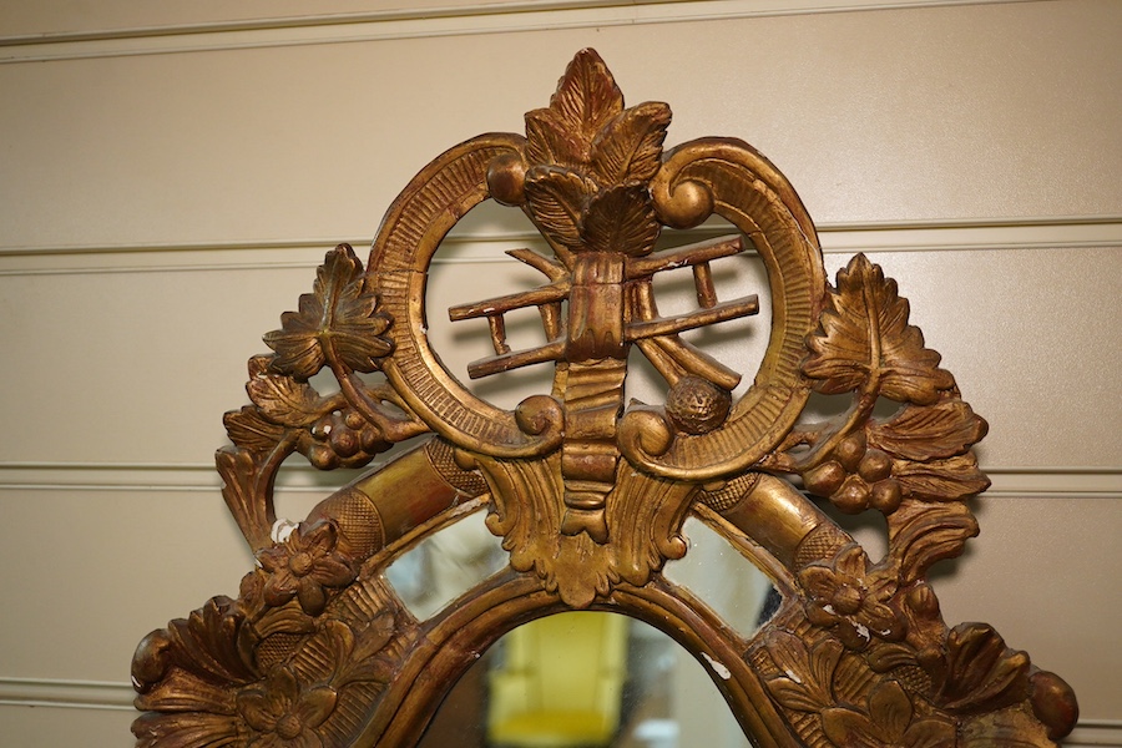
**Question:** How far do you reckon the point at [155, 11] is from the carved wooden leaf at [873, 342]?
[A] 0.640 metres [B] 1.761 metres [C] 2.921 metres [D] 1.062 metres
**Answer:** A

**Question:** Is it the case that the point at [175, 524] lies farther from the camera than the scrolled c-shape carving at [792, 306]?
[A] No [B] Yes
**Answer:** B

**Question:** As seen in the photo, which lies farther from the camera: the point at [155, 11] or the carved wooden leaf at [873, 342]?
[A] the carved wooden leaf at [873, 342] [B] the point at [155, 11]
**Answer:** B

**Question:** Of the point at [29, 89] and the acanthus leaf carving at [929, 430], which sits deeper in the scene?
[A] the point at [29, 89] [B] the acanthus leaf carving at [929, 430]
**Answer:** A

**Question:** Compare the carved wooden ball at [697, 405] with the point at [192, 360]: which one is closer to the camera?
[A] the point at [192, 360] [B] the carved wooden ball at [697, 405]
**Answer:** B

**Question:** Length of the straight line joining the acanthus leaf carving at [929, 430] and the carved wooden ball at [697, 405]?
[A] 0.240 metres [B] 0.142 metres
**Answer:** B

